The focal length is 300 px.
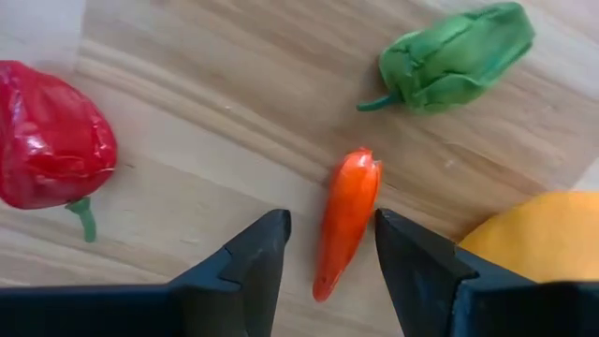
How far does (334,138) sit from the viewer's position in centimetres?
10.0

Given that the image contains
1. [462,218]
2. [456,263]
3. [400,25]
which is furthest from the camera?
[462,218]

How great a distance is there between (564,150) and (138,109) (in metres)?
0.143

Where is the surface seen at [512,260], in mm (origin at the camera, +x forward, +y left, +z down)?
(83, -57, 25)

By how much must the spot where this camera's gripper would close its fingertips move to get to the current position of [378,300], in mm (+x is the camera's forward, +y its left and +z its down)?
(15, -20, 35)

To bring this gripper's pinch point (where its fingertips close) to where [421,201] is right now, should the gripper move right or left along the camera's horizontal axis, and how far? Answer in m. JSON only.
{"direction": "right", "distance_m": 0.032}

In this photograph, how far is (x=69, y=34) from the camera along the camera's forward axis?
85 mm

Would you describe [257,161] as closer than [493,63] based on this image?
No

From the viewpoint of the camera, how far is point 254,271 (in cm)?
6.4

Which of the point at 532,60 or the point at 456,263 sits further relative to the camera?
the point at 532,60

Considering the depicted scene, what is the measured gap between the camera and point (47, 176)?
75 millimetres

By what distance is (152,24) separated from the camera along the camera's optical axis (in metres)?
0.085

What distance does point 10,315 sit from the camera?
35mm

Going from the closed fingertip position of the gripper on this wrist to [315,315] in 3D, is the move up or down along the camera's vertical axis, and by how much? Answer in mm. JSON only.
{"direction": "down", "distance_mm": 42}

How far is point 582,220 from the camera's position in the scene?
7.9cm

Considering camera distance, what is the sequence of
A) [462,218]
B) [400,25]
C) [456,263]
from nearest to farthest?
[456,263], [400,25], [462,218]

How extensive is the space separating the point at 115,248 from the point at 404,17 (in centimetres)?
12.4

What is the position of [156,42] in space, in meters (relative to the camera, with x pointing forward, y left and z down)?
(0.087, 0.043, -0.037)

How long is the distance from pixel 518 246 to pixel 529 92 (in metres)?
0.051

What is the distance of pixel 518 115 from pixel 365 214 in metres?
0.061

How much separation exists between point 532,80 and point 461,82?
0.125ft

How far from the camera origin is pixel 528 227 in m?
0.084

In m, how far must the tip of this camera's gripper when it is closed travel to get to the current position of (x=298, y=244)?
0.016

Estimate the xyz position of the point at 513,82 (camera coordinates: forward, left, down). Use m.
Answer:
(0.096, -0.067, -0.028)

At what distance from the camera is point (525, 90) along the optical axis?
0.320 ft

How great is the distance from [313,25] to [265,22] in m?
0.014
